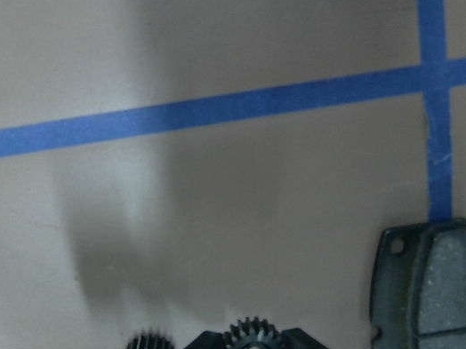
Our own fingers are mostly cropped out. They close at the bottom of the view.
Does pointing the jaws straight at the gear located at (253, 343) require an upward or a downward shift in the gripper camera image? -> up
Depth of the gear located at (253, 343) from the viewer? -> 13.4 cm
